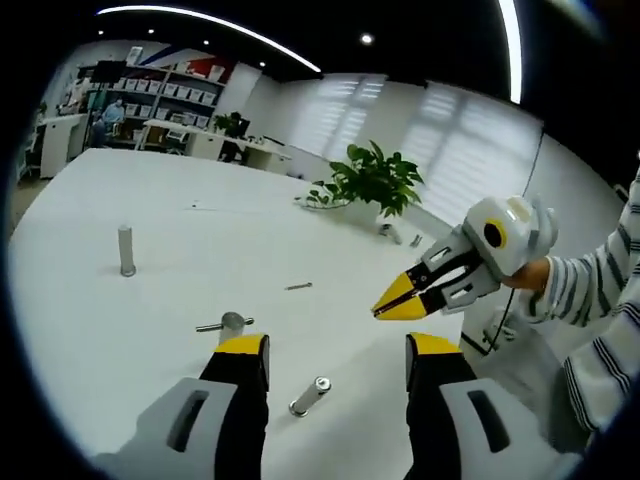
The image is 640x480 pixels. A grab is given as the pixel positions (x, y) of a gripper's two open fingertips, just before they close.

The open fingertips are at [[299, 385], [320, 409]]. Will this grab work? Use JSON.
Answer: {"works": true}

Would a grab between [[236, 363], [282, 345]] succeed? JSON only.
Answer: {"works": false, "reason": "misses"}

